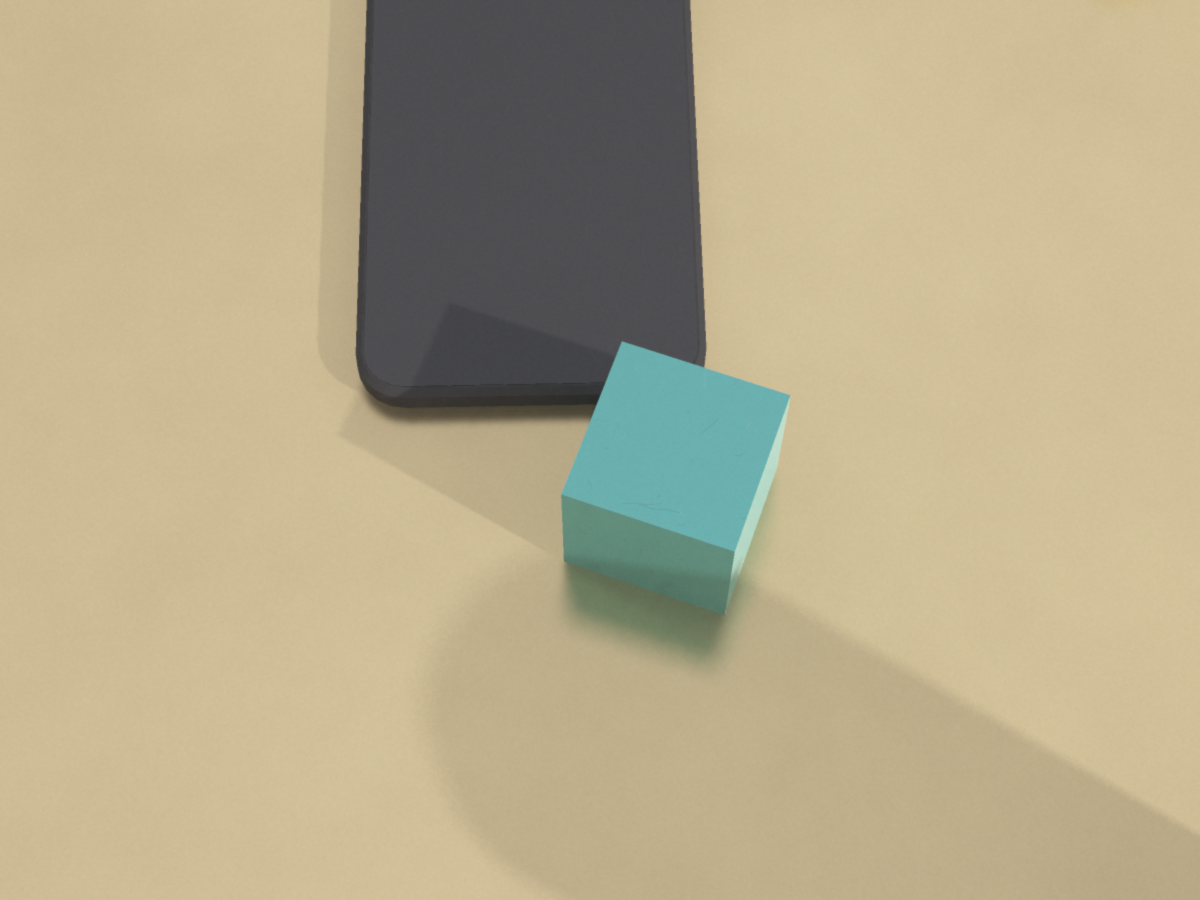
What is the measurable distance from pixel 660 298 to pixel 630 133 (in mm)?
43

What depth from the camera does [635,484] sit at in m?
0.414

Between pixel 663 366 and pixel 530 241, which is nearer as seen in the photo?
pixel 663 366

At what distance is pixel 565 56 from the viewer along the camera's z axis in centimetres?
49.0

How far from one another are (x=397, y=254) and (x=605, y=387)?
0.234ft

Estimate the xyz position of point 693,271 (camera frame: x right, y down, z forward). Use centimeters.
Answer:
(2.1, -4.0, 46.6)

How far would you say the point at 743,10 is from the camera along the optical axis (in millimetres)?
505

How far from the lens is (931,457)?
0.456 m

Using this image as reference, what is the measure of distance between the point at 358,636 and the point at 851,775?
10.6 centimetres

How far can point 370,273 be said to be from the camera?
1.529ft

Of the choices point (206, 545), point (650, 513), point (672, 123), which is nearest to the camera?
point (650, 513)

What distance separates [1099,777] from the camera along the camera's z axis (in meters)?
0.427

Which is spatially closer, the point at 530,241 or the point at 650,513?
the point at 650,513

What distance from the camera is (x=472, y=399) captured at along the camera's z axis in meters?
0.456

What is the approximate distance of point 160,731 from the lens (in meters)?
0.431

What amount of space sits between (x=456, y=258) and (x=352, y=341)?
30 millimetres

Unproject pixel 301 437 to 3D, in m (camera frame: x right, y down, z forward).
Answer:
(-0.065, -0.003, 0.458)

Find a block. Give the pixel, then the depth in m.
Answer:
(672, 477), 0.415 m
